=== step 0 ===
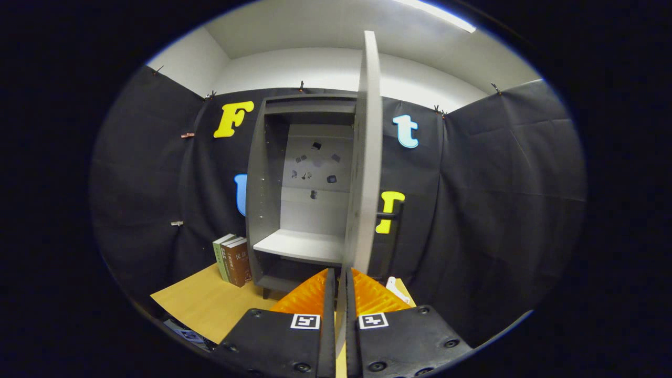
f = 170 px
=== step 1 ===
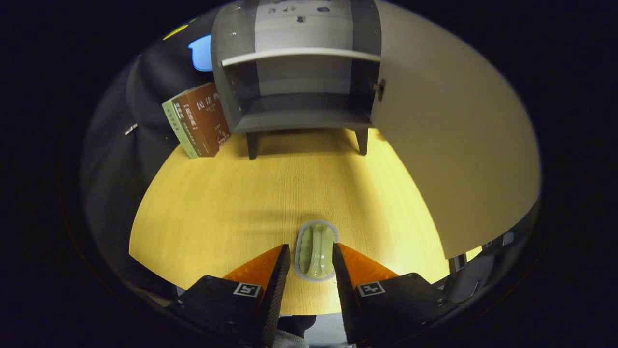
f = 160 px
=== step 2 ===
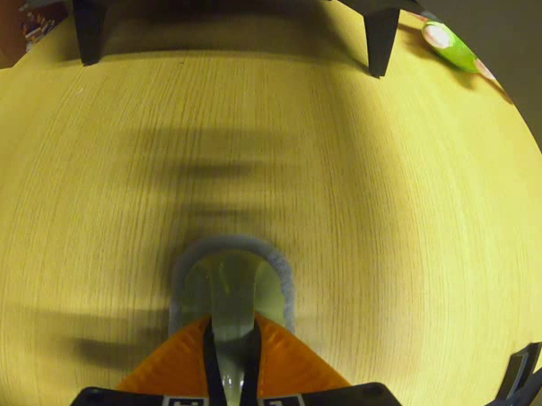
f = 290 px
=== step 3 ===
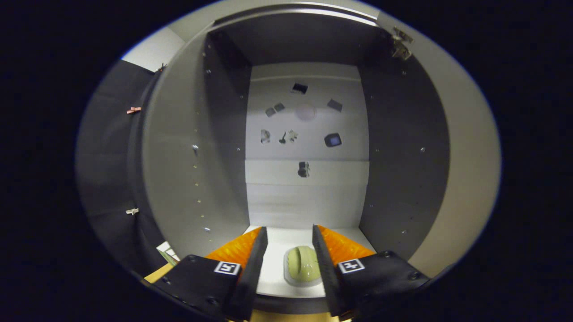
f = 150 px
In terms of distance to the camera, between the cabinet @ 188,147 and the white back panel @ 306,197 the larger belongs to the white back panel.
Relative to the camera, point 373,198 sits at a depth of 30.8 centimeters.
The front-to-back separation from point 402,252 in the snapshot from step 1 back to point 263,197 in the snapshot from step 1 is 8.5 centimeters.
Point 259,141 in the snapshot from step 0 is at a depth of 50.4 centimeters.
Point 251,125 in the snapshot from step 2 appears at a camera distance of 22.8 centimeters.
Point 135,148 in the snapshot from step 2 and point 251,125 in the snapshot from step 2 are 9.5 centimeters apart.
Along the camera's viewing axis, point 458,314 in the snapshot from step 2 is 19.6 centimeters out.
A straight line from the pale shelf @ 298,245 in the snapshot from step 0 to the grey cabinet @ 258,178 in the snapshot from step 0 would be 30.8 centimeters long.
